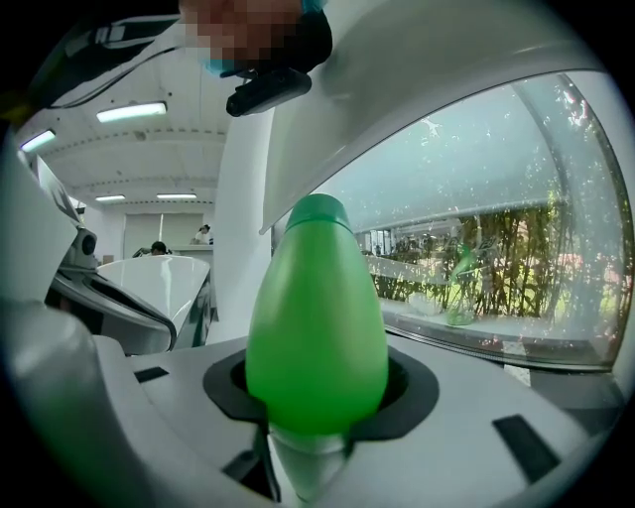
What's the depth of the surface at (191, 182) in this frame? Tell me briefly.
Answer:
Around 3270 mm.
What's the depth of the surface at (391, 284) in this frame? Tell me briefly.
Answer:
Around 520 mm.
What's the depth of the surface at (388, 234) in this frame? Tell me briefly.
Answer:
Around 528 mm.
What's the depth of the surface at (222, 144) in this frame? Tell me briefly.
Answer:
Around 2221 mm.
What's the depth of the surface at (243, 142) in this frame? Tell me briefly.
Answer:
Around 535 mm.
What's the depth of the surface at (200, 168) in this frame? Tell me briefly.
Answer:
Around 2875 mm.
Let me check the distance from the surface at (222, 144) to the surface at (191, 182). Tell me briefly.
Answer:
About 2053 mm, straight-line.
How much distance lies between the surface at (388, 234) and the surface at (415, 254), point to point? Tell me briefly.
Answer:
Around 126 mm.
